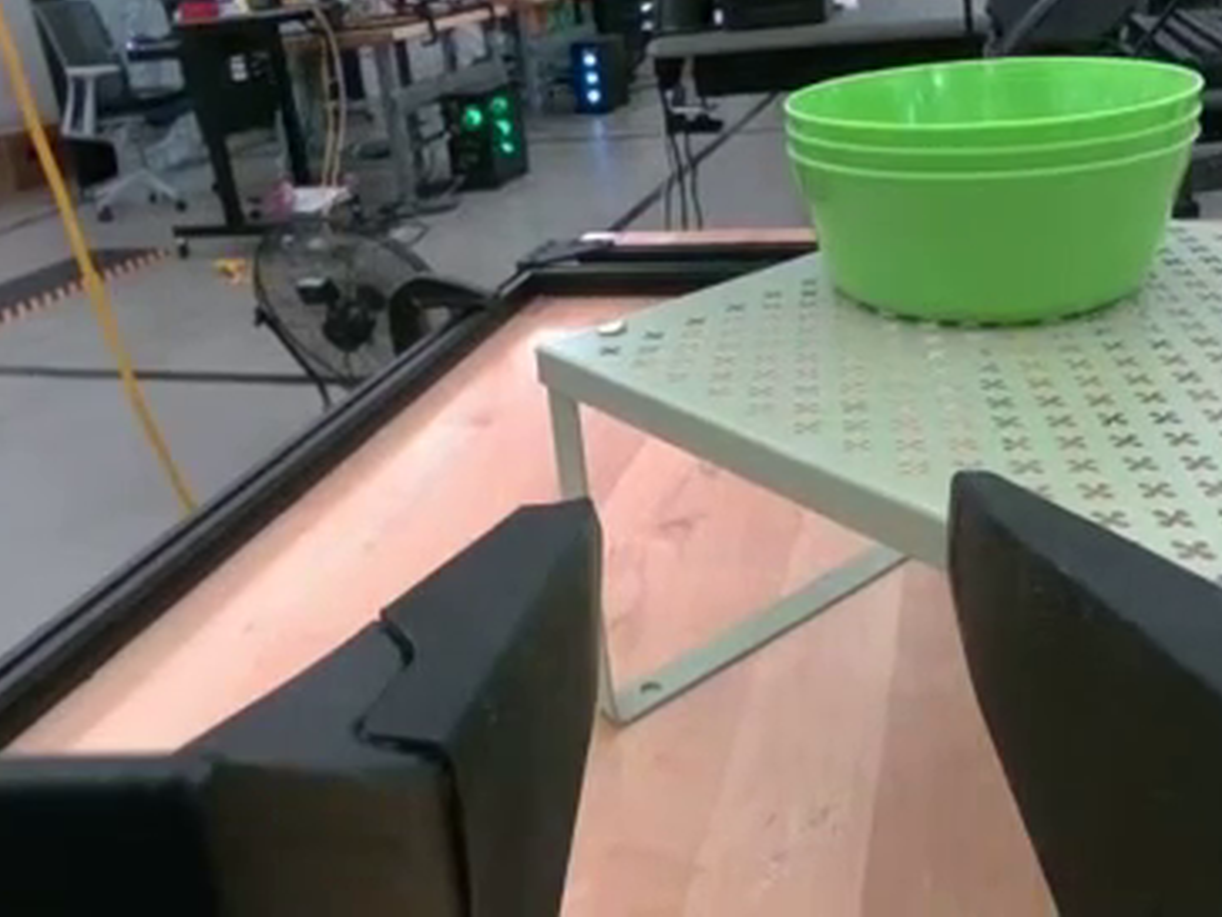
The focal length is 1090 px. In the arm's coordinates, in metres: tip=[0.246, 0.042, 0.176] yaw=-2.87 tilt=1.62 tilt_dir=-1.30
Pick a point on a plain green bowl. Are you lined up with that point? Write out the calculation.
Plain green bowl: pixel (958, 246)
Going straight down, the gripper lands at: (787, 859)
Error right in the image ≈ 0.064 m
Error up in the image ≈ 0.181 m
Image right, in the arm's axes = (cos(yaw), sin(yaw)) = (cos(-2.87), sin(-2.87)) = (-0.963, -0.268)
Image up, in the arm's axes = (-sin(yaw), cos(yaw)) = (0.268, -0.963)
Move = error right × image right + error up × image up = 0.064 × (-0.963, -0.268) + 0.181 × (0.268, -0.963) = (-0.013, -0.191) m
Goal = tip + move = (0.246, 0.042) + (-0.013, -0.191) = (0.233, -0.149) m
Length of the move = √((-0.013)² + (-0.191)²) = 0.191 m
Lined up (within 0.02 m)? 0.191 ≥ 0.02, so no
